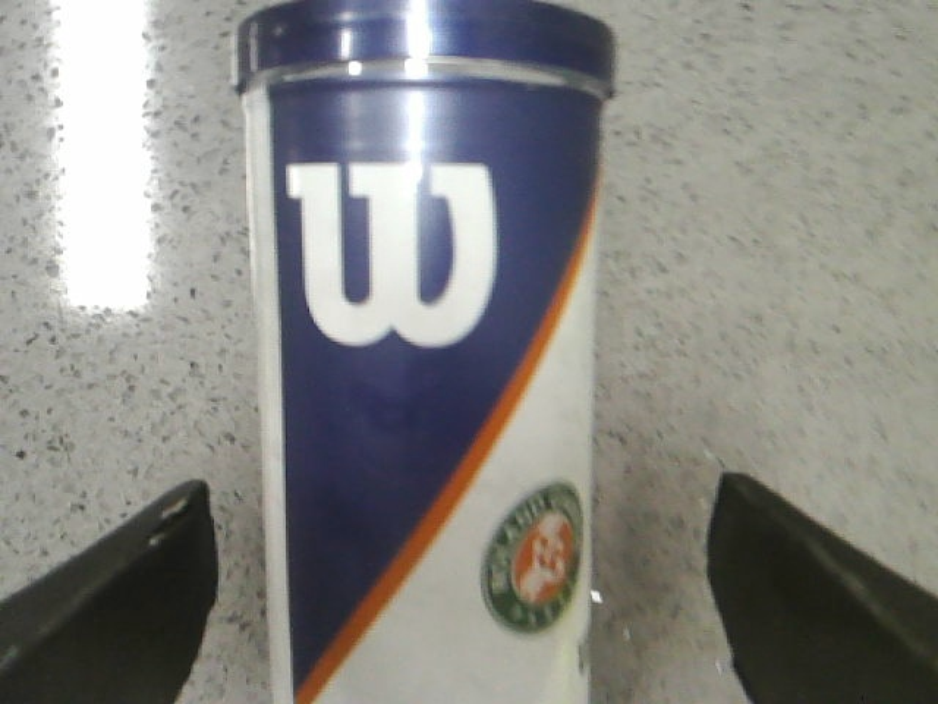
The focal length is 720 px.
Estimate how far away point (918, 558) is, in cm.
25.4
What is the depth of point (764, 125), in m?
0.213
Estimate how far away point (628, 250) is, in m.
0.208
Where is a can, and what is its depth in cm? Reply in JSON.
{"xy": [425, 131], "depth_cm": 11.4}
